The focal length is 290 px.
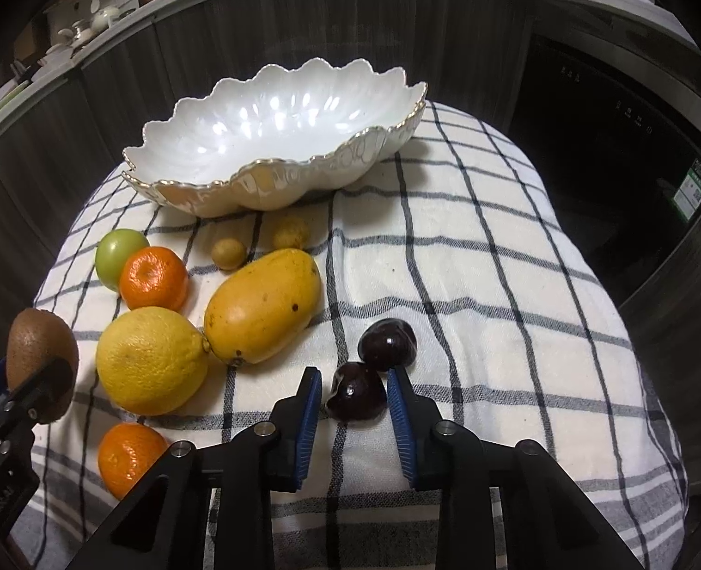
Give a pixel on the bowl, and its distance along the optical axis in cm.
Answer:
(276, 139), 28.4 cm

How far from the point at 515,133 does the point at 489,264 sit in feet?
2.390

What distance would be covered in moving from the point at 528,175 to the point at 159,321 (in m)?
0.335

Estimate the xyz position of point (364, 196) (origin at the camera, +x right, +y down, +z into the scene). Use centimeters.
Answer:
(1.1, -7.0, 21.8)

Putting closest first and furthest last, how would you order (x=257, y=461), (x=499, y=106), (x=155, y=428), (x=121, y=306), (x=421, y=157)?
(x=257, y=461) → (x=155, y=428) → (x=121, y=306) → (x=421, y=157) → (x=499, y=106)

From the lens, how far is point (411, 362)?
130mm

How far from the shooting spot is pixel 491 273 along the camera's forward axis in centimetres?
17.3

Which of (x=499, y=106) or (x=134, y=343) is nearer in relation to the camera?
(x=134, y=343)

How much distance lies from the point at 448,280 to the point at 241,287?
0.121m

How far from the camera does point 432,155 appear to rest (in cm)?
25.6

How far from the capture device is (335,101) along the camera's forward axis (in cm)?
29.6

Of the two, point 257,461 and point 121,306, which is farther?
point 121,306

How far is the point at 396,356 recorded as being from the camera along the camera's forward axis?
126 millimetres

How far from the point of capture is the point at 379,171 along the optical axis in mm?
238

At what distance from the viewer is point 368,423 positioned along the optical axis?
0.124 m

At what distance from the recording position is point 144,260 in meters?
0.144

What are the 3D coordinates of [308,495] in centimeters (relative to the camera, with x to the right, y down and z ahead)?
(-1.9, 9.3, 10.1)

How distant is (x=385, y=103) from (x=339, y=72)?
0.094m
